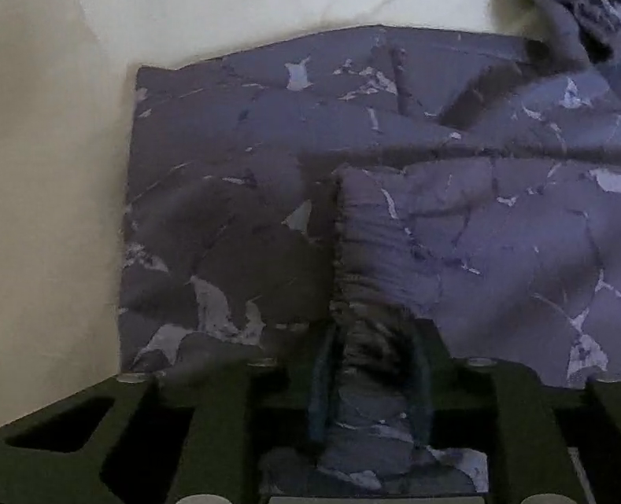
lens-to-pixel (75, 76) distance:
20.5 centimeters.
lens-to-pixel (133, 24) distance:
22.7 centimeters.
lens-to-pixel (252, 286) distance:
16.0 centimeters.
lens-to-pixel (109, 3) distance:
23.3 centimeters.
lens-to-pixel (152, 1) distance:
23.8 centimeters.
